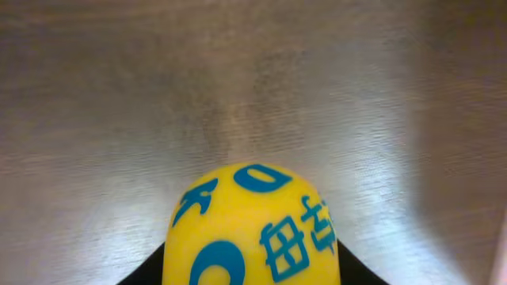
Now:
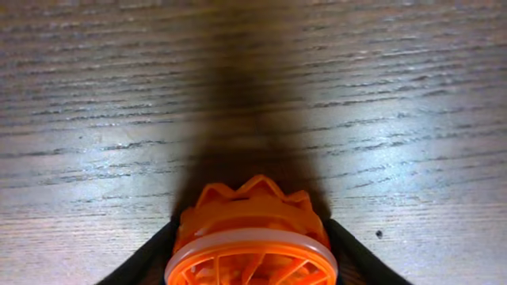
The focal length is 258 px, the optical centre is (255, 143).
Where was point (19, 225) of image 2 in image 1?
out of view
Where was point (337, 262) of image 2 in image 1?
on the gripper
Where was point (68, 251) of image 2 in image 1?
out of view
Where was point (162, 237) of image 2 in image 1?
on the gripper
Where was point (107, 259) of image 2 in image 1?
out of view
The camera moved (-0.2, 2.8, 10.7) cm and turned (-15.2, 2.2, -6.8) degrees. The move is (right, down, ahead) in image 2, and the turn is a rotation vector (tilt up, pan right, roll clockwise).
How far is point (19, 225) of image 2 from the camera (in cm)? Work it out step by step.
In image 1: out of view, so can't triangulate
Estimated depth ≈ 9.8 cm
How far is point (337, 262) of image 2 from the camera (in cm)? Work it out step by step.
In image 1: it moves with the camera, so can't triangulate
Estimated depth ≈ 6.4 cm
